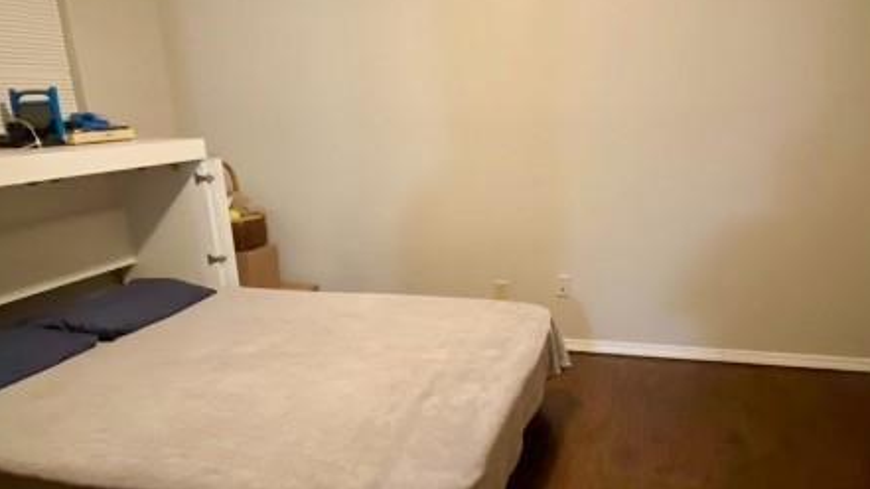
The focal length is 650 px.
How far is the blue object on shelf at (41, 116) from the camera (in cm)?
269.1
